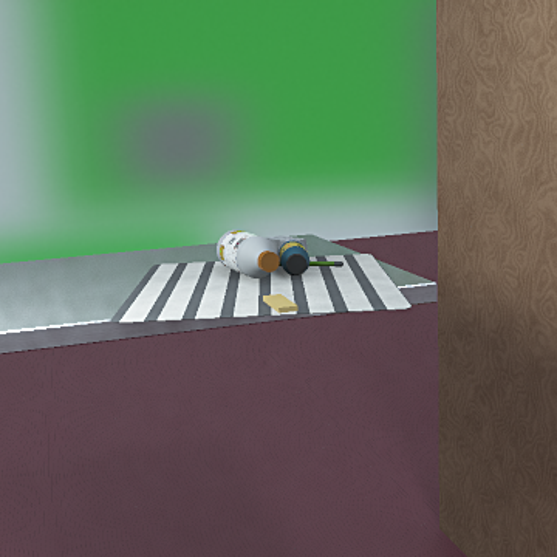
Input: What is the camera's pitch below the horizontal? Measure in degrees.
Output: 12
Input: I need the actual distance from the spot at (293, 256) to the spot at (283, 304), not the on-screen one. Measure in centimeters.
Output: 18.2
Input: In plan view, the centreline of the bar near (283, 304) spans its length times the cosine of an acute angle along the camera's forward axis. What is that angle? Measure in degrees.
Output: 16
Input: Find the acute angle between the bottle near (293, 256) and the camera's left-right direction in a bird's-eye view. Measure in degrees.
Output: 87
